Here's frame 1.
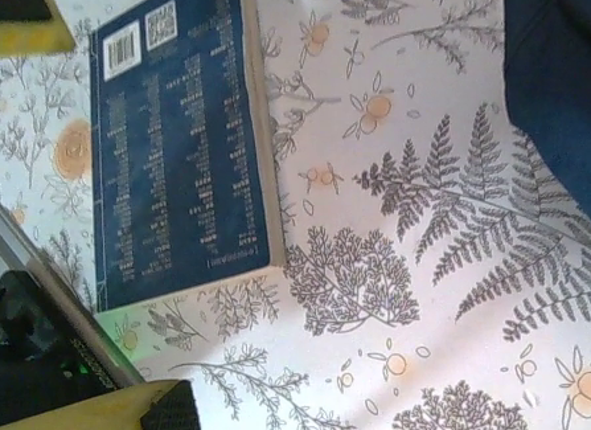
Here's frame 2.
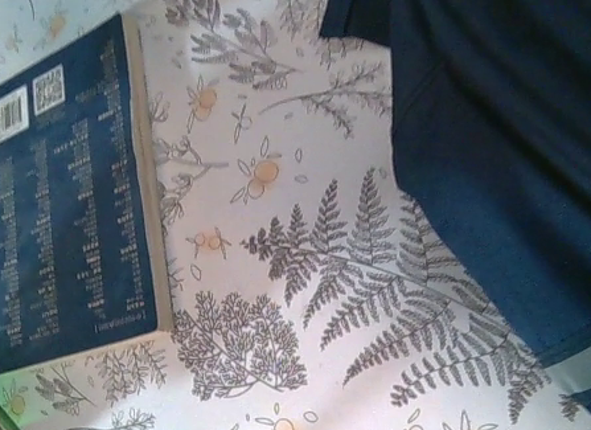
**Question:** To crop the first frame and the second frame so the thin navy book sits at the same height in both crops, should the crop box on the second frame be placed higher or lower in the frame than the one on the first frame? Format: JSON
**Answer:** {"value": "lower"}

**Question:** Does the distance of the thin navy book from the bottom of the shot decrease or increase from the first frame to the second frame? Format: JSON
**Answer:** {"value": "decrease"}

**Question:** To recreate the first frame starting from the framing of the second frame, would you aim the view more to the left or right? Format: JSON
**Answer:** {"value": "left"}

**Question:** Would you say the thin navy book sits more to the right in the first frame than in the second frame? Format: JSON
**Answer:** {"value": "yes"}

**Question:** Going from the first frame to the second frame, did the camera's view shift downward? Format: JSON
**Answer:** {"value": "no"}

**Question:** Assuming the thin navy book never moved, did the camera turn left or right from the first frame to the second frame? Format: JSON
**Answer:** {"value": "right"}

